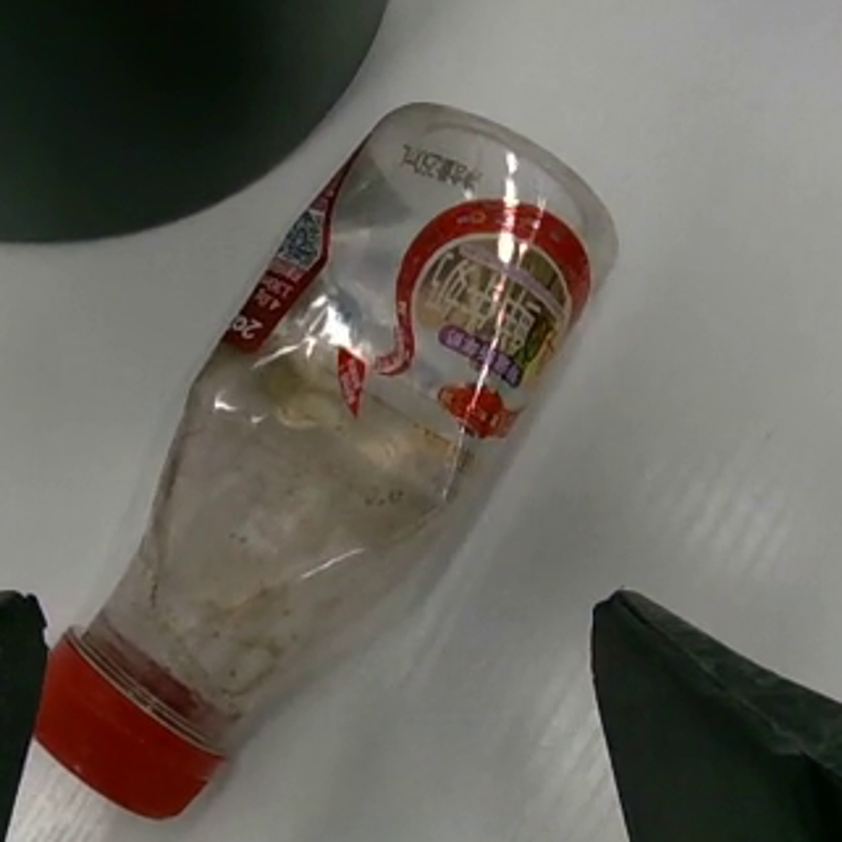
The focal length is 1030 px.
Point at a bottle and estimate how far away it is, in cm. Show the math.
Location: (371, 376)
Endpoints: (111, 799), (522, 141)
Apparent span = sqrt((522 - 111)^2 + (799 - 141)^2) = 776 px
Actual span: about 14.3 cm
Depth = focal length * actual span / apparent span = 1030 * 14.3 / 776 = 19.0 cm
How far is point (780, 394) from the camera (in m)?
0.245
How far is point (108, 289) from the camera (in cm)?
24.0
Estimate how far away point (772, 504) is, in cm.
23.9
